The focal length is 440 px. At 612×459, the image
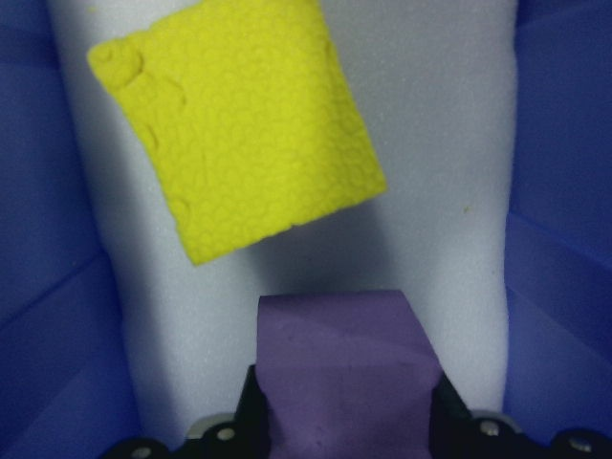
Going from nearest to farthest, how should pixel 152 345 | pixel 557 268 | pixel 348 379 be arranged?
pixel 348 379 < pixel 557 268 < pixel 152 345

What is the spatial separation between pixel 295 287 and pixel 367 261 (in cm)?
3.7

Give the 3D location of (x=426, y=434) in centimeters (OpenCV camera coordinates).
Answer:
(3.4, 6.0, 13.0)

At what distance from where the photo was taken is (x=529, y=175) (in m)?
0.19

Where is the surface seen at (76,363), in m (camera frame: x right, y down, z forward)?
(-0.092, 0.053, 0.175)

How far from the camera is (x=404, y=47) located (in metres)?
0.18

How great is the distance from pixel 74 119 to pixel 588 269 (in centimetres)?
20.9

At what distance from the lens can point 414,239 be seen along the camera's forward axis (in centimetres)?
20.4

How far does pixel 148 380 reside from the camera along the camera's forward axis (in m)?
0.23

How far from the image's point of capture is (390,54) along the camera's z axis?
0.608 ft

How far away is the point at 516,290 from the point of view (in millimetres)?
202

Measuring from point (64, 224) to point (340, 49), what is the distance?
0.437 feet

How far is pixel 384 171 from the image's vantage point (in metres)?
0.20

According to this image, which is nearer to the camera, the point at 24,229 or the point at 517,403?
the point at 24,229

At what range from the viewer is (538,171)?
179 mm

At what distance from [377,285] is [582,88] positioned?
0.12 m

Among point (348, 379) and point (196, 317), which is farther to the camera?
point (196, 317)

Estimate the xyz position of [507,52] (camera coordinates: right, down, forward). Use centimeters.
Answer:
(8.3, -7.5, 18.6)

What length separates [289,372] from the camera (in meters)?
0.13

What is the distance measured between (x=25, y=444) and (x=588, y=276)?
0.641 ft

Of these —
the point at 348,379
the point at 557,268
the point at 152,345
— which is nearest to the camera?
the point at 348,379

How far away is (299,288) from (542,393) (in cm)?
11.6
